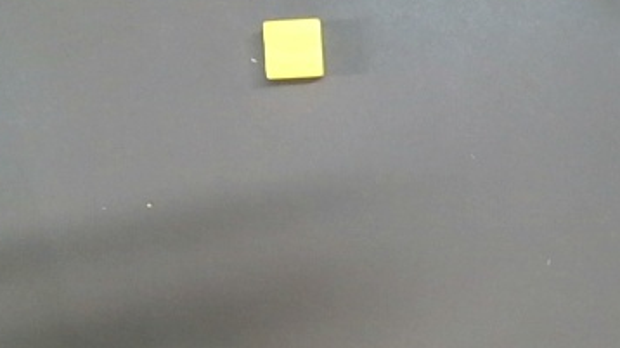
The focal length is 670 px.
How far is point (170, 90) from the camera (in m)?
0.628
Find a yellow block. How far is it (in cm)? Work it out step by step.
Position in the image: (293, 49)
Edge pixels: (261, 51), (324, 48)
Size in the image = √((324 − 261)² + (51 − 48)²) = 63 px
Physical size ≈ 5.5 cm
Distance from the camera = focal length × physical size ÷ size in the image = 670 × 5.5 ÷ 63 = 58.5 cm
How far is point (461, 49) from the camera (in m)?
0.613
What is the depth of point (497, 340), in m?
0.660
